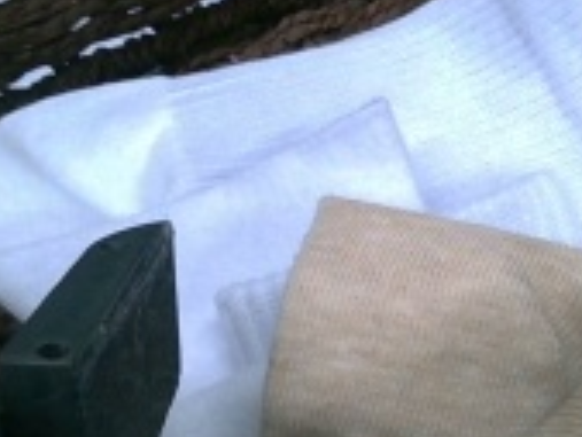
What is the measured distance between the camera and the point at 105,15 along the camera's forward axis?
6.80 inches

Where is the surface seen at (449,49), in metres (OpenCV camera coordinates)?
(0.036, -0.038, 0.171)

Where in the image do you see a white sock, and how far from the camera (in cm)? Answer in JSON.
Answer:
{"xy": [476, 111], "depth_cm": 16.2}

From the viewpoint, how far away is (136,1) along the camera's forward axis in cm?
17.3

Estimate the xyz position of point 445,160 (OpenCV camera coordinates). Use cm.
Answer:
(3.3, -1.2, 15.7)

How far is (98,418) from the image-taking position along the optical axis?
7.2 centimetres

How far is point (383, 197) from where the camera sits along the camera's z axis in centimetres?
14.1

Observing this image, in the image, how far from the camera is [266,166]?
0.476 feet

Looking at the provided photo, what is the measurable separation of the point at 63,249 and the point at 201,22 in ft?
0.241

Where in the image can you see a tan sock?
[425, 424]

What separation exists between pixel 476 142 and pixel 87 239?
3.24 inches

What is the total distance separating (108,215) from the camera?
5.96 inches

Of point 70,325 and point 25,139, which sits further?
point 25,139

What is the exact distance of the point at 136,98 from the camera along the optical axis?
16.7 centimetres

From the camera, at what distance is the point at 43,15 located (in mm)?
162

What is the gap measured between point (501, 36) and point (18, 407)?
13.5cm

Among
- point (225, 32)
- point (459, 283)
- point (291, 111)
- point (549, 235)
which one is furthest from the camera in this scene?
point (225, 32)

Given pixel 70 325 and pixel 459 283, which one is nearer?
pixel 70 325

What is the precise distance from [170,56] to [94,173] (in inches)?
1.70
